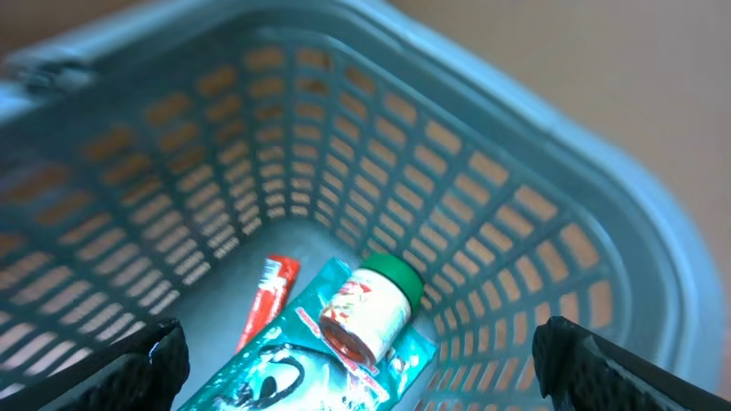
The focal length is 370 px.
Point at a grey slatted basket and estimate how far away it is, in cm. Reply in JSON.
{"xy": [257, 113], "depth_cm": 26.4}
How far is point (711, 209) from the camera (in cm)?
43.2
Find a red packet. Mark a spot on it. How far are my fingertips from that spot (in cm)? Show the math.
Where the fingertips would meet: pixel (362, 337), depth ~ 9.5 cm
Red packet: pixel (280, 266), depth ~ 37.6 cm
Forward = object depth - fingertip depth = 37.6 - 9.5 = 28.1 cm
Right of the fingertips ~ -8.6 cm
Down from the fingertips ~ 2.7 cm
Straight-line distance = sqrt(forward**2 + right**2 + down**2) = sqrt(28.1**2 + (-8.6)**2 + 2.7**2) = 29.5 cm
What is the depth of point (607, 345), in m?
0.076
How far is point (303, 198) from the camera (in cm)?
37.3
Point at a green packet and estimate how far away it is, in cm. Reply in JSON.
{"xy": [288, 372], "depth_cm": 32.5}
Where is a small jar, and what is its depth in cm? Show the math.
Position in the image: (371, 307)
Edge pixels: (339, 352), (405, 263)
Size in pixels = sqrt((405 - 339)**2 + (352 - 263)**2) = 111 px
Real size ~ 9.9 cm
Depth = focal length * real size / size in pixels = 370 * 9.9 / 111 = 33.0 cm
